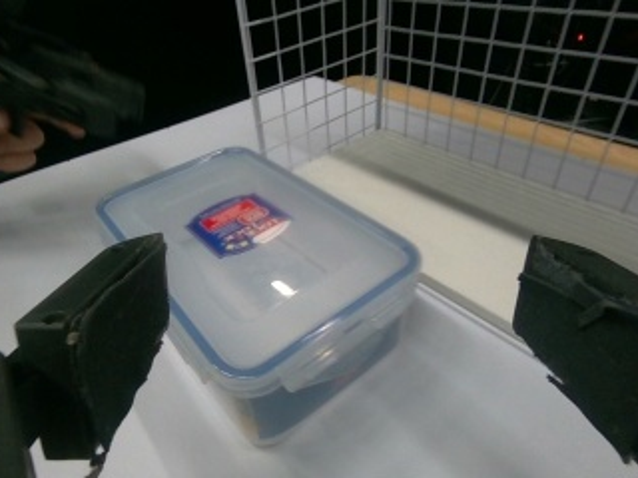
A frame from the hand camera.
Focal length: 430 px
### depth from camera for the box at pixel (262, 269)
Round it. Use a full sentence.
From the lens, the box at pixel (262, 269) is about 22cm away.

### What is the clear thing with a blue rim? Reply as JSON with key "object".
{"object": "lidded plastic container"}

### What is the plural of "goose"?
Geese

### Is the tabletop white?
Yes, the tabletop is white.

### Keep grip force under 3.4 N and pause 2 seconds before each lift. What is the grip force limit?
The grip force limit is 3.4 N.

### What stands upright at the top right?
A wire grid panel

